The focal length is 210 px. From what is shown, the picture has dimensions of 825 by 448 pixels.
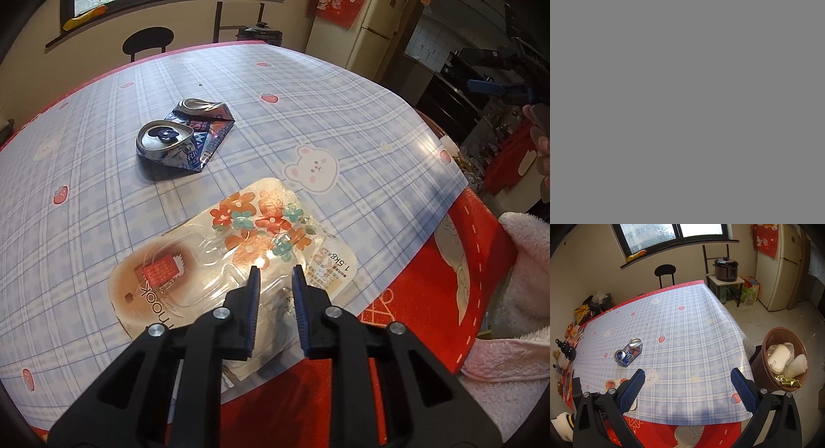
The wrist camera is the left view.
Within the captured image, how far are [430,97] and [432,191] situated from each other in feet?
10.576

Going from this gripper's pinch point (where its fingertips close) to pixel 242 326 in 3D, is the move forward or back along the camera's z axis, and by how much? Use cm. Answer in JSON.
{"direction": "back", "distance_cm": 5.8}

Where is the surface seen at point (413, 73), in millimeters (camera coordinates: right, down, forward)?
(2016, -2137, 1990)

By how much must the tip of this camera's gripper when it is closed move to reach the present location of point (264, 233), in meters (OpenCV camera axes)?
(-0.007, -0.026, 0.023)

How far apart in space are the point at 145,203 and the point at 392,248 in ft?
0.732

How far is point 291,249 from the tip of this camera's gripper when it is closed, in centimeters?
2.8

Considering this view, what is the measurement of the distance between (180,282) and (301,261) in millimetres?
84

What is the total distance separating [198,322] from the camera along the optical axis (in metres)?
0.069

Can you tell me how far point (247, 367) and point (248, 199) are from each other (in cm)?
12.3

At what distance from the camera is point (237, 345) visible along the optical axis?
0.063m

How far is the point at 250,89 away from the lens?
272 mm

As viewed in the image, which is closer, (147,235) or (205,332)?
(205,332)

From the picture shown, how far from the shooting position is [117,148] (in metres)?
0.178

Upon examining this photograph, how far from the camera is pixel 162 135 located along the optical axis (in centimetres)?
15.5

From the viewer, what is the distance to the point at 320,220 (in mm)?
175

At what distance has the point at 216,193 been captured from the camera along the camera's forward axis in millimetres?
171

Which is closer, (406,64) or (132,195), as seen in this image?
(132,195)

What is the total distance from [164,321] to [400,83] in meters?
3.427

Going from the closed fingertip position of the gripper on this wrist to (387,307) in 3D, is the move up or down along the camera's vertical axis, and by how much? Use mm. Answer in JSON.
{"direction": "down", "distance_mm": 36}

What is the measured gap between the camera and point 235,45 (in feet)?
1.361

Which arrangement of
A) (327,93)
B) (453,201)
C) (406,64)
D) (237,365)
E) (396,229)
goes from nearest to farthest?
(237,365) → (396,229) → (453,201) → (327,93) → (406,64)

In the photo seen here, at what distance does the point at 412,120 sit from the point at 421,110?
10.413 feet

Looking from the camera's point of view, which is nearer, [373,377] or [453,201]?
[373,377]

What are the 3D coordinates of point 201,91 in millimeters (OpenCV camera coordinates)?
(-106, -187, 254)

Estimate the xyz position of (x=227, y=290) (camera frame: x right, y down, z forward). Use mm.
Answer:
(-29, 42, 123)

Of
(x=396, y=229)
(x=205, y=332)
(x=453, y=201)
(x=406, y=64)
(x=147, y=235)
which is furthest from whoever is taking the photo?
(x=406, y=64)

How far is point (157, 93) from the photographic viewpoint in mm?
243
